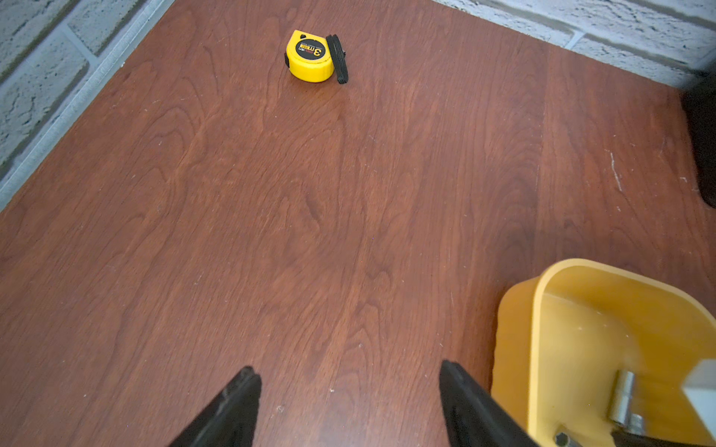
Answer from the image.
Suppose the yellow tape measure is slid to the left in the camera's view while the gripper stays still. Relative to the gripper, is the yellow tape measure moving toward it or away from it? away from it
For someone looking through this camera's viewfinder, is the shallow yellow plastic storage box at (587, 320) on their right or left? right
